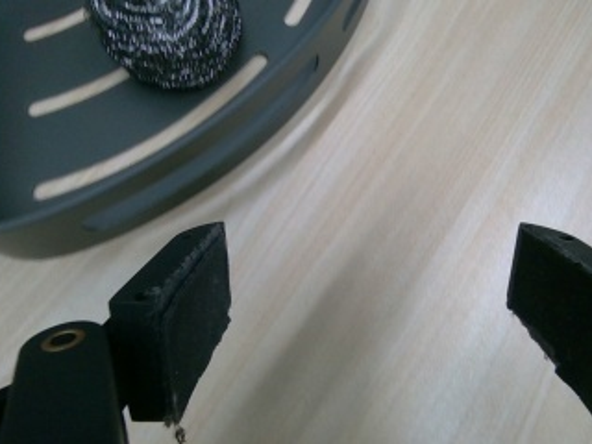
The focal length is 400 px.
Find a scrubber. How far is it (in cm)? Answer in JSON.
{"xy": [165, 43], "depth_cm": 15.3}
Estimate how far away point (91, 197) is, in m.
0.131
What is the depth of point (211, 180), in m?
0.173
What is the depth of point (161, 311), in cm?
6.6
